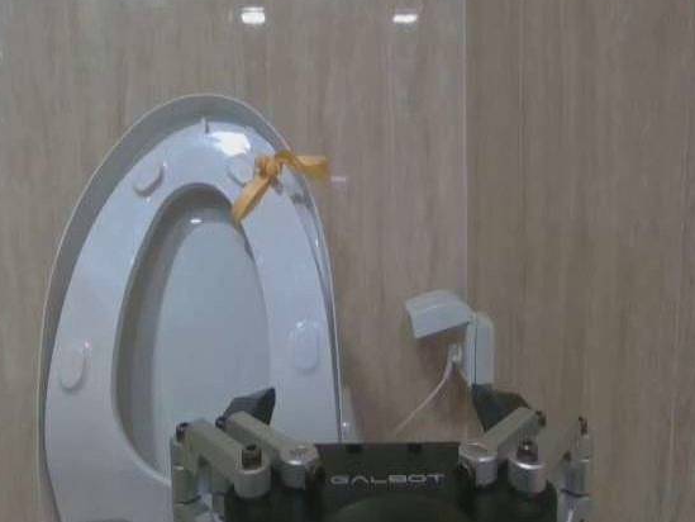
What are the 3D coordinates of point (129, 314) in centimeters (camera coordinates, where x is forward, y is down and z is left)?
(56.5, 5.5, 29.7)

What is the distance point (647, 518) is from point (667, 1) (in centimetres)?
36.8

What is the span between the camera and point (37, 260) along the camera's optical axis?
0.859 meters

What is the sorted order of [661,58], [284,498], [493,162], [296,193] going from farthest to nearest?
1. [493,162]
2. [296,193]
3. [661,58]
4. [284,498]

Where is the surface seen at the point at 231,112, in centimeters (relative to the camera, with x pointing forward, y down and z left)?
(62.1, -16.7, 17.4)

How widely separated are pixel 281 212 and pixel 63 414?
0.340m

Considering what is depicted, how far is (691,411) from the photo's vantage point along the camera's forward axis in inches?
13.36

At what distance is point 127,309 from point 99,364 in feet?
0.202

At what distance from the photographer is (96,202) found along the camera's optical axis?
589mm

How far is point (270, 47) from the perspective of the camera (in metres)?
0.857

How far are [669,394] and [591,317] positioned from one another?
0.118 m

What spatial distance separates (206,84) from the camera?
84.9 cm

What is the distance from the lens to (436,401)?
913mm

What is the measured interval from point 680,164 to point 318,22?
0.689m

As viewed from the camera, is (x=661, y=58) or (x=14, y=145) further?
(x=14, y=145)

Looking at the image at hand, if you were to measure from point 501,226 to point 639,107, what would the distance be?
331 millimetres

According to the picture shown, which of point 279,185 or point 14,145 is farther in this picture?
point 14,145

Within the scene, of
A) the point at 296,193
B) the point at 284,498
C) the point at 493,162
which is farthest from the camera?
the point at 493,162

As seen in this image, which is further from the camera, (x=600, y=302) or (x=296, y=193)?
(x=296, y=193)

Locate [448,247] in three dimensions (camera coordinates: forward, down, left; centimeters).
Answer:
(91.1, -2.3, -22.6)

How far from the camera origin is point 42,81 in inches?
32.99

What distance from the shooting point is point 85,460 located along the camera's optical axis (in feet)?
1.730

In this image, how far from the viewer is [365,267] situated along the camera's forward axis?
0.909m
